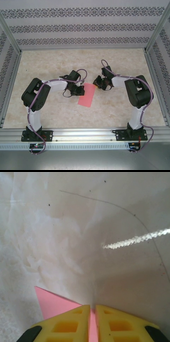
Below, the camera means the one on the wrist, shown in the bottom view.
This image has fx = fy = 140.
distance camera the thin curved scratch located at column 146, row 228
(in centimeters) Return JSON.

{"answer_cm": 5.7}

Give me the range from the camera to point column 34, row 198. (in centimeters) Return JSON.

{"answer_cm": 10.1}

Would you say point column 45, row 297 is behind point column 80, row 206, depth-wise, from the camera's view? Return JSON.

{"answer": true}

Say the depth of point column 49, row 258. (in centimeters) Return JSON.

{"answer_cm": 11.3}

